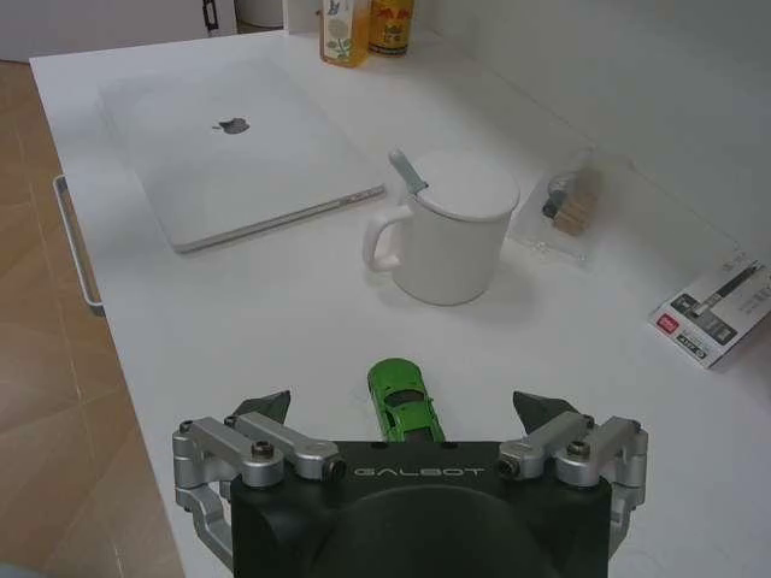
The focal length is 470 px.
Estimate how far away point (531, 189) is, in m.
0.517
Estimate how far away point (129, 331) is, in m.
0.345
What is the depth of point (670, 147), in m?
0.521
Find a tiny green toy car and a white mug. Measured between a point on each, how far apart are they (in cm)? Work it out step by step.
Tiny green toy car: at (407, 418), depth: about 29.6 cm
White mug: at (442, 258), depth: about 35.6 cm
Gap across the image: about 10.9 cm
Depth gap = 35.6 - 29.6 = 6.0 cm
Straight-line distance = sqrt(gap across the image^2 + depth gap^2) = sqrt(10.9^2 + 6.0^2) = 12.4 cm
